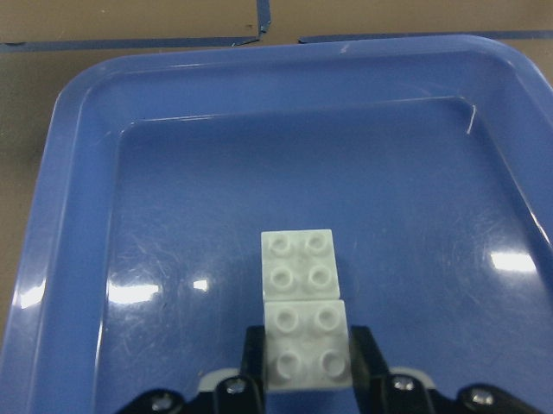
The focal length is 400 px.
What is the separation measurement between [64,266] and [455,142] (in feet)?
0.709

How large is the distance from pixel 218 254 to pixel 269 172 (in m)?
0.057

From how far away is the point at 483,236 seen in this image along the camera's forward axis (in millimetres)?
205

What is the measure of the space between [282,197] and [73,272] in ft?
0.349

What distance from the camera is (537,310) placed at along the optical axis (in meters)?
0.185

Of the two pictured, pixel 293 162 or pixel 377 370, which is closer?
pixel 377 370

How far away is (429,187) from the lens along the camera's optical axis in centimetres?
22.0

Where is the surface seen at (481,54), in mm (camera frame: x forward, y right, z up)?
(238, 121, 91)

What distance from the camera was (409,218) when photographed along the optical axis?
210 mm

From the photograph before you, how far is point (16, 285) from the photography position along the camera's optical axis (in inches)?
6.20

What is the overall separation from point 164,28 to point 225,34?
0.046 meters

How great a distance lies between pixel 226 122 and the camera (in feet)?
0.802

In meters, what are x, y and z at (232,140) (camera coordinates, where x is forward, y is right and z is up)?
(0.237, -0.027, 0.040)

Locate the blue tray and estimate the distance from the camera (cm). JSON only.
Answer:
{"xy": [78, 172], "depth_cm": 19.4}

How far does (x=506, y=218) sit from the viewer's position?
21.0 centimetres

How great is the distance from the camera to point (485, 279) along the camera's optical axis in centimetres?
19.3

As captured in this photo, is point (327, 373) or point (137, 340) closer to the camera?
point (327, 373)

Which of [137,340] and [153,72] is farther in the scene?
[153,72]
